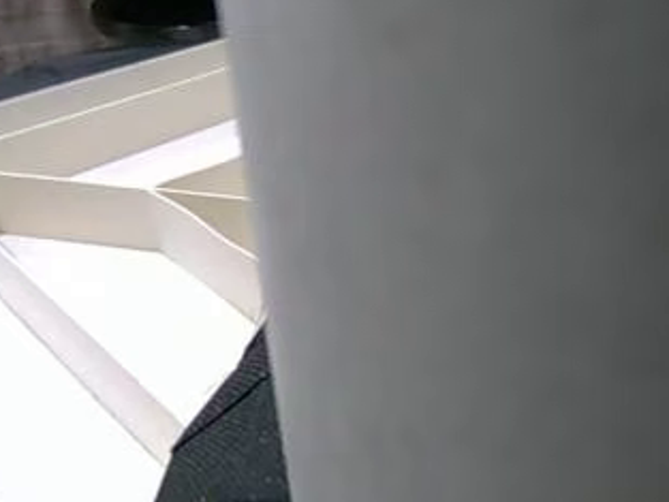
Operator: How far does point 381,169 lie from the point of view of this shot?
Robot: 4.9 cm.
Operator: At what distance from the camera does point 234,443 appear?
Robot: 7.6 cm.
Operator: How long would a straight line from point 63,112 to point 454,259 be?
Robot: 46.4 cm.
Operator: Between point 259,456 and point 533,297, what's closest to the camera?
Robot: Point 533,297.
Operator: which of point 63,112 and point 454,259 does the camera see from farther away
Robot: Point 63,112.
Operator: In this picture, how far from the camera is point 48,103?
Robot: 47.5 cm.
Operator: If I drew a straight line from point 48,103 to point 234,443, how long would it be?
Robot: 43.5 cm.
